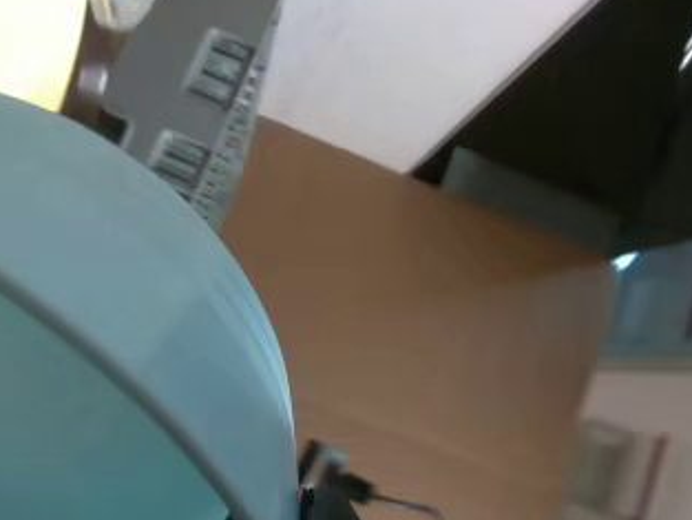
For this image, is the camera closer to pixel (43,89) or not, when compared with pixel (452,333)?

Yes

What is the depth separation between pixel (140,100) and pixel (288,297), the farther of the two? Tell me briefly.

Around 60.6 centimetres, I think.

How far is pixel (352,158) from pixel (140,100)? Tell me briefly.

The distance is about 69.1 centimetres.

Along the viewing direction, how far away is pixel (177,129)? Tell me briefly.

Estimated at 54.8 centimetres.

